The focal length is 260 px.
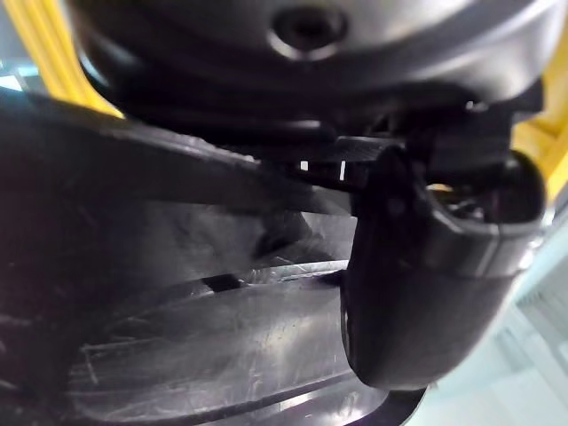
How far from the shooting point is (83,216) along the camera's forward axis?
65 millimetres

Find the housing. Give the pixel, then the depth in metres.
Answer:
[177, 337], 0.091 metres

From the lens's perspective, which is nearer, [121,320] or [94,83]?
[94,83]

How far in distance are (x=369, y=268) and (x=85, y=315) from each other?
0.08m

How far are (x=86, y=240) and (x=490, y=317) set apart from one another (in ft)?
0.34

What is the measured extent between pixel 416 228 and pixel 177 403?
0.11 meters

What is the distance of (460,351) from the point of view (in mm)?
73

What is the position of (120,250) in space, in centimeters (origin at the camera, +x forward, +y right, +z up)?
(7.2, -4.8, -0.6)

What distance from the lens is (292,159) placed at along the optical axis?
7.1 cm

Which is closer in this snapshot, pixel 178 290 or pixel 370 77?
pixel 370 77

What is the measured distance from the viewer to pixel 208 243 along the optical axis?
80mm

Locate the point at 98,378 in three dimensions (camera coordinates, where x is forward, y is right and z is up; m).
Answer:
(0.084, -0.063, -0.048)

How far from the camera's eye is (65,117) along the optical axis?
53 millimetres

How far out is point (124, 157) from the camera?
0.06m

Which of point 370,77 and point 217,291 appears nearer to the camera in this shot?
point 370,77

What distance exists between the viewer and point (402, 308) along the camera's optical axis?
69 millimetres

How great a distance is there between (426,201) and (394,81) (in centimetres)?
2.4

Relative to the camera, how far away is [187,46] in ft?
0.15
